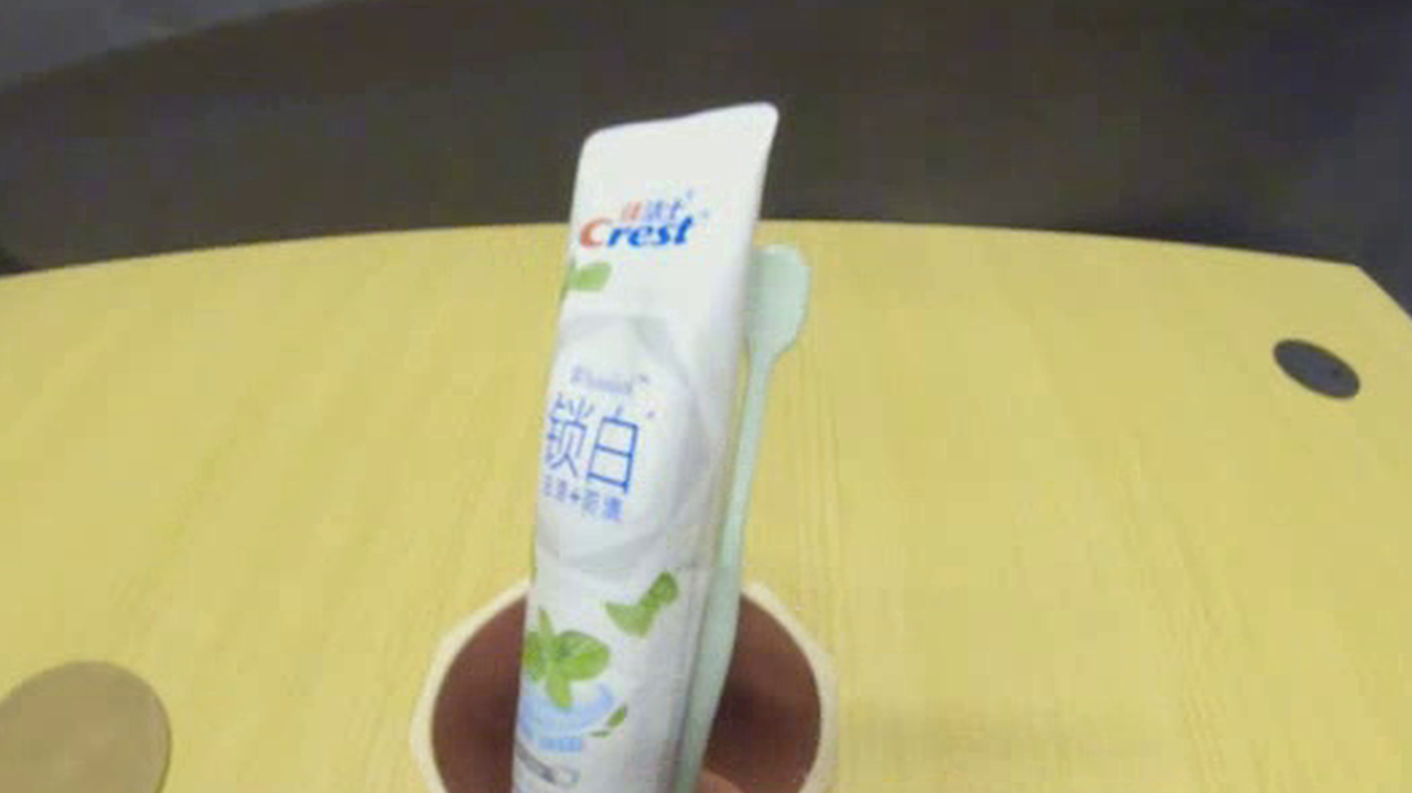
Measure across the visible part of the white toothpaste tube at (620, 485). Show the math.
Actual size ≈ 2.6 cm
Endpoints: (540, 476), (719, 498)
Size in pixels = √((719 − 540)² + (498 − 476)²) = 180 px
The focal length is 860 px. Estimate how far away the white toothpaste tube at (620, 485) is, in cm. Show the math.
Distance from the camera = focal length × actual size / size in pixels = 860 × 2.6 / 180 = 12.4 cm
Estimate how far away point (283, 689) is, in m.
0.258
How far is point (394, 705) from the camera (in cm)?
25.2
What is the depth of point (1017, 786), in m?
0.207
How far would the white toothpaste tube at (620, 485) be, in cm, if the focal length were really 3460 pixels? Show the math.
Distance from the camera = focal length × actual size / size in pixels = 3460 × 2.6 / 180 = 50.0 cm
